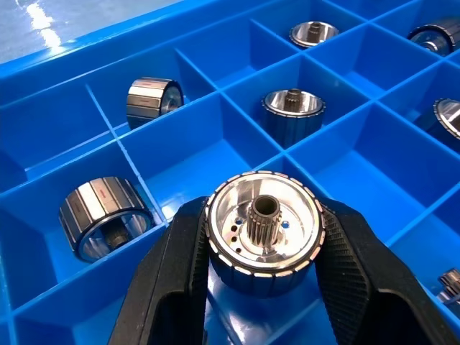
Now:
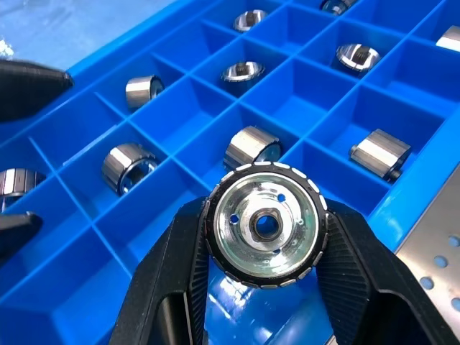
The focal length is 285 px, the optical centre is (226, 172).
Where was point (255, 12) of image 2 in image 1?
[322, 24]
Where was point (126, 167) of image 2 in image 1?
[96, 219]
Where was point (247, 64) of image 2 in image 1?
[303, 94]
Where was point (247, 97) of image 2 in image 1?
[298, 150]
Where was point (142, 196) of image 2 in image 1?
[108, 274]
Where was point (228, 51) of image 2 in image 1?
[280, 70]
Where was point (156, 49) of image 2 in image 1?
[180, 46]
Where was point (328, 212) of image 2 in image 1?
on the gripper
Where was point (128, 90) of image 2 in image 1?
[131, 92]
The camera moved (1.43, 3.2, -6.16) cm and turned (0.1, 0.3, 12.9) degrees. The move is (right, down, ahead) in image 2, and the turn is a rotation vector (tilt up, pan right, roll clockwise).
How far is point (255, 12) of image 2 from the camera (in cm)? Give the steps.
Match in image 1: (322, 24)
Lens distortion: small
With the camera's turn undone = (322, 24) rotated by (-0.1, -0.3, -12.9) degrees = (285, 7)
Parallax in x = 285 - 255 = 30 px
Pixels from centre = 285 - 226 = 59 px
Depth = (focal length * move right - pixels from centre * move ahead) / parallax = (285 * 1.43 - 59 * (-6.16)) / 30 = (407.55 - (-363.44)) / 30 = 770.99 / 30 = 25.7 cm
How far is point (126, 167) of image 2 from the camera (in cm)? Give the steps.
Match in image 1: (96, 219)
Lens distortion: small
With the camera's turn undone = (96, 219) rotated by (-0.1, -0.3, -12.9) degrees = (108, 248)
Parallax in y = 248 - 167 = 81 px
Pixels from centre = 248 - 172 = 76 px
Depth = (focal length * move down - pixels from centre * move ahead) / parallax = (285 * 3.2 - 76 * (-6.16)) / 81 = (912 - (-468.16)) / 81 = 1380.16 / 81 = 17.0 cm
